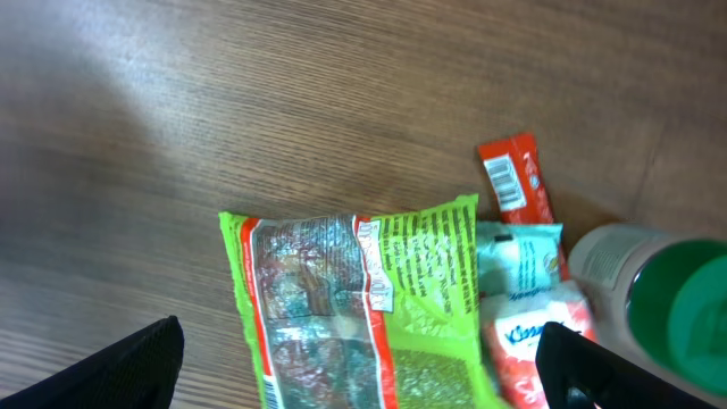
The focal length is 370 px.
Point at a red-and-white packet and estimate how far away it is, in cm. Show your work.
Location: (508, 155)
Edge pixels: (494, 188), (541, 177)
Size in pixels = sqrt((541 - 494)^2 + (188 - 177)^2) = 48 px
Physical size ≈ 3.0 cm
Distance = focal length * physical size / size in pixels = 370 * 3.0 / 48 = 23.1 cm
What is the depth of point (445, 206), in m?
0.188
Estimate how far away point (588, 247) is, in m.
0.215
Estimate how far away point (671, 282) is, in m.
0.159
